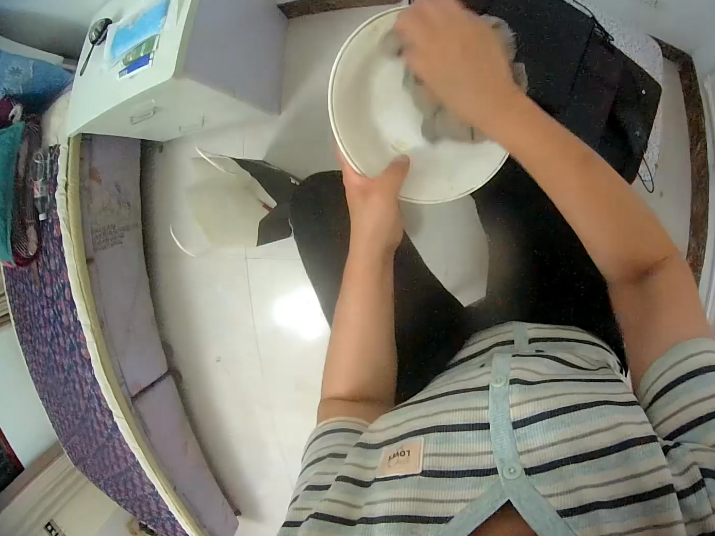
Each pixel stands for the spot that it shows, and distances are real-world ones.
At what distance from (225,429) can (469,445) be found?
4.160ft

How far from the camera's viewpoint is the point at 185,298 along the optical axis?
98.9cm

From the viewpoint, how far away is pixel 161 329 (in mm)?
992

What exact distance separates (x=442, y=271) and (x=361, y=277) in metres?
0.55

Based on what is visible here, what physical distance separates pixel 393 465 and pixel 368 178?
9.51 inches

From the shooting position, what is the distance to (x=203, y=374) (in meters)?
1.07

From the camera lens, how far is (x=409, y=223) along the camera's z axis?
804mm

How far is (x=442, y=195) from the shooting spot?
30.8 cm

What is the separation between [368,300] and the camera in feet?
1.08

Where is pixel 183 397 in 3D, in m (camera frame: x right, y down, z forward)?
(-0.732, 0.523, 1.078)

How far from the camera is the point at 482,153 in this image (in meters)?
0.30

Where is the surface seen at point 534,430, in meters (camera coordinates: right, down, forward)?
(0.115, 0.111, 0.167)

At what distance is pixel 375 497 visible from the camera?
186 millimetres

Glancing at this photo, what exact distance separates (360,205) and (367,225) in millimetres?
20

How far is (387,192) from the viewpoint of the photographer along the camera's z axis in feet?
0.92

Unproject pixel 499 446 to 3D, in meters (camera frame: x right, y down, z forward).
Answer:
(0.093, 0.124, 0.175)
